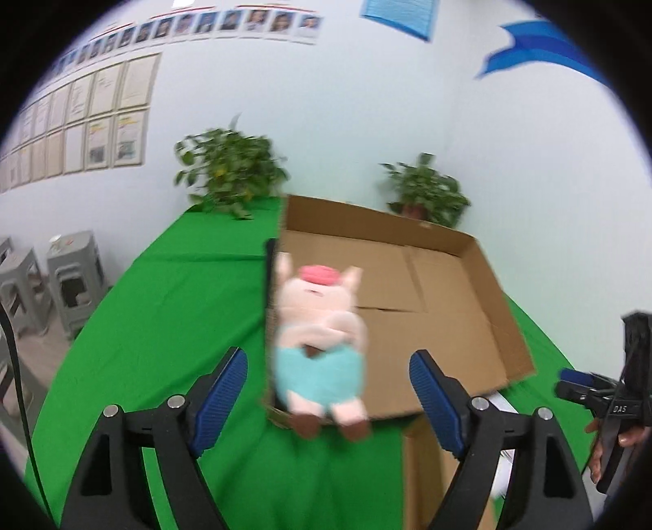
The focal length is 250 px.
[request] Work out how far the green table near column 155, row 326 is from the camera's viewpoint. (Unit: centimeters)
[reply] 35.0 centimeters
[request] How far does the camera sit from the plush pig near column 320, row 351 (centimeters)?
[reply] 24.8 centimeters
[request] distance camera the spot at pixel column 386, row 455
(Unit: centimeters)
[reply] 25.8 centimeters
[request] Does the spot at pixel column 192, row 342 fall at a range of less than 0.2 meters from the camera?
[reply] no
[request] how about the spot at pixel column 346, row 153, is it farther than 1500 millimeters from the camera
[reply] no
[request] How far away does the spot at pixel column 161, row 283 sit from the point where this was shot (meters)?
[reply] 0.447 meters
